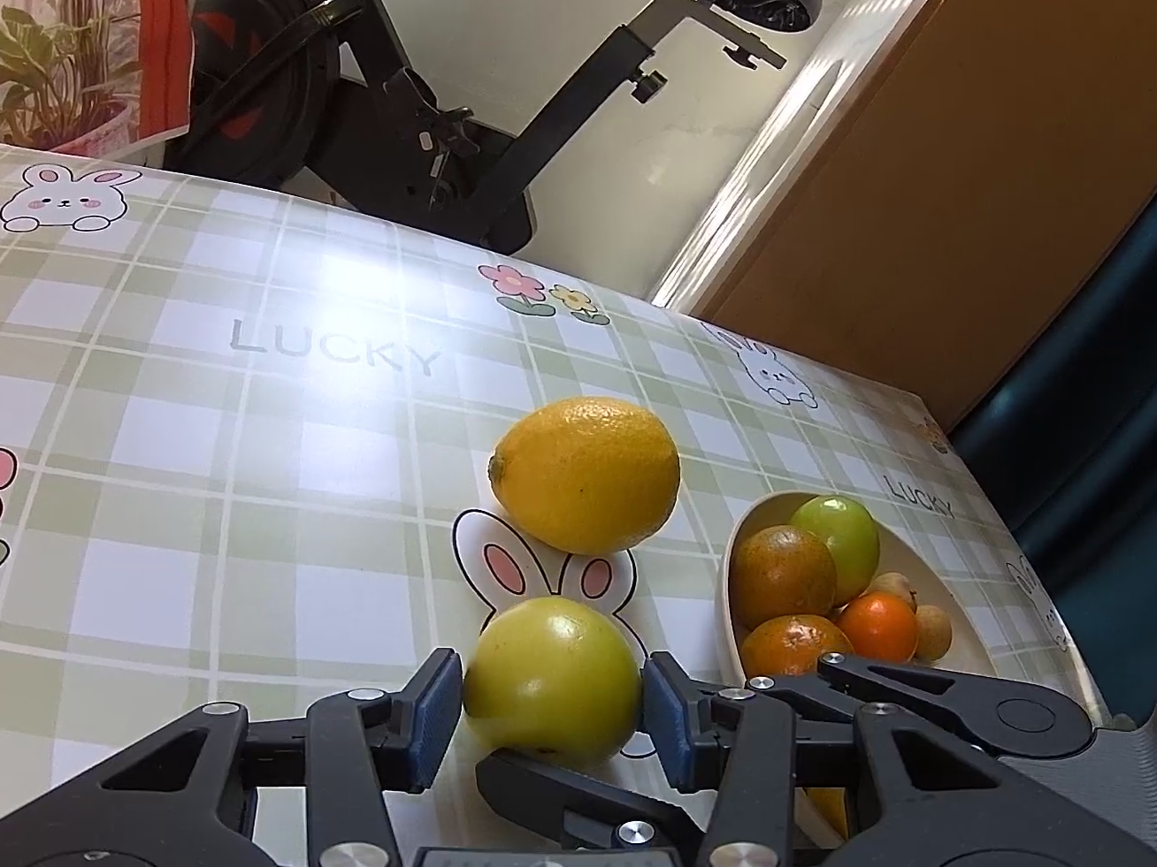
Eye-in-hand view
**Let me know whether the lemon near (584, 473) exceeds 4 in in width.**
nope

